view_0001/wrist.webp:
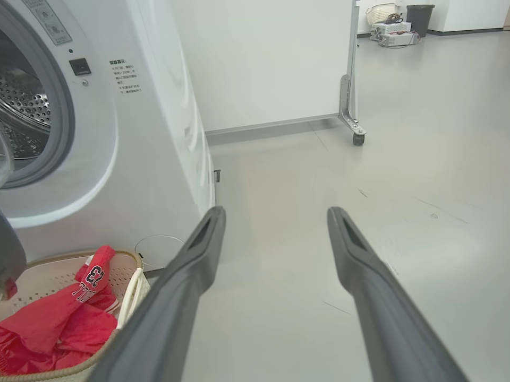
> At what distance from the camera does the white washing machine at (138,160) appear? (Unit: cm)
42.0 cm
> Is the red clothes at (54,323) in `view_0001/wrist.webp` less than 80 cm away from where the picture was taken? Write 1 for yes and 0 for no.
1
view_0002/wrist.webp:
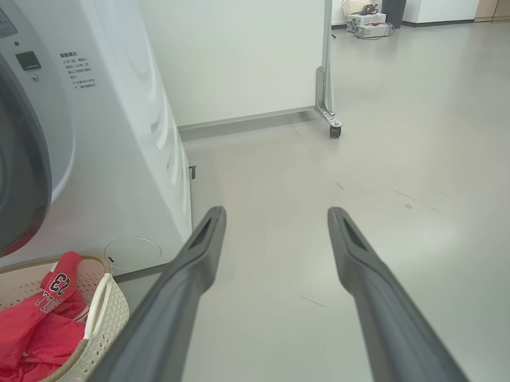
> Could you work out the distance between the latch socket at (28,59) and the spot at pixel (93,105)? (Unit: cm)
8.4 cm
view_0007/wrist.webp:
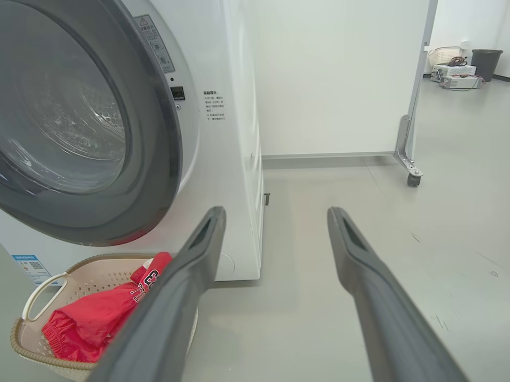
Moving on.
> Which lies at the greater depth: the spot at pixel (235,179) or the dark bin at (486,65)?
the dark bin at (486,65)
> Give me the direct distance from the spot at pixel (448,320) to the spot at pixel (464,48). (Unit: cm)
315.2 cm
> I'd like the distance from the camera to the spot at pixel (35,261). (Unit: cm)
59.6 cm
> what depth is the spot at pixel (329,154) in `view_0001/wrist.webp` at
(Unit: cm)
96.1 cm
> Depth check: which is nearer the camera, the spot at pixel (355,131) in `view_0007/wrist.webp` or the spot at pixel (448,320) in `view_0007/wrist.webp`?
the spot at pixel (448,320) in `view_0007/wrist.webp`
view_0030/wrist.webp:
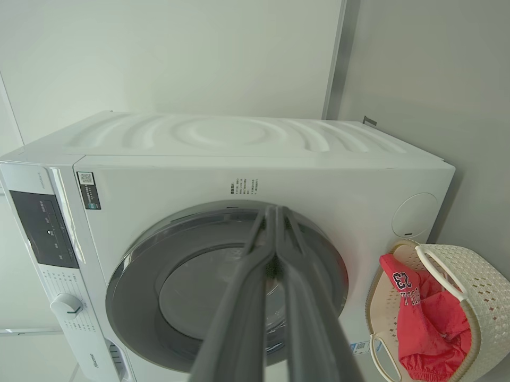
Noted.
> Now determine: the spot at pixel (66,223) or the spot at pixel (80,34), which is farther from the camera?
the spot at pixel (80,34)
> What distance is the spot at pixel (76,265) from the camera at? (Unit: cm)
38.1 cm
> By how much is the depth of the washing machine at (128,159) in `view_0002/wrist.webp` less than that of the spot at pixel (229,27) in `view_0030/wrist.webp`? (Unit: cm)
36.8 cm
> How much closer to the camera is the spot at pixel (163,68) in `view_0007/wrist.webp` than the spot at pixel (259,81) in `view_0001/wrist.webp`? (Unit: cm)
58.1 cm
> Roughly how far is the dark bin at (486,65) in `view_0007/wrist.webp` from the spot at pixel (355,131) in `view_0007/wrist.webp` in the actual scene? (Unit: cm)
252.7 cm
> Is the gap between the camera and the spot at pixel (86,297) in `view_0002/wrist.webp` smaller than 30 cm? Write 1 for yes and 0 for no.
0
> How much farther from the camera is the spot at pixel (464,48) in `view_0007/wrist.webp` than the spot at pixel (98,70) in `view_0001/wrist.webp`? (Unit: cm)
215.1 cm
